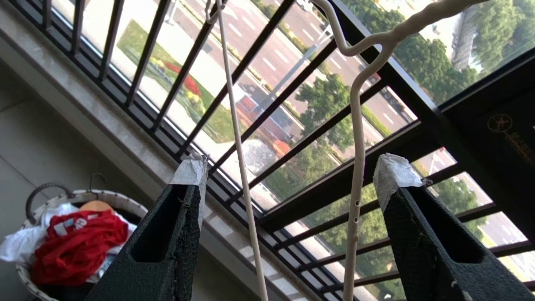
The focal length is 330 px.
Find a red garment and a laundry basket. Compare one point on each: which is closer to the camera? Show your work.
Red garment: pixel (70, 256), depth ≈ 78.6 cm
Laundry basket: pixel (127, 207), depth ≈ 92.2 cm
Depths: 78.6 < 92.2
Closer: red garment
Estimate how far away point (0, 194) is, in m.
1.022
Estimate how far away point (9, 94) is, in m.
1.121
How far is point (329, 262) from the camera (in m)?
1.077
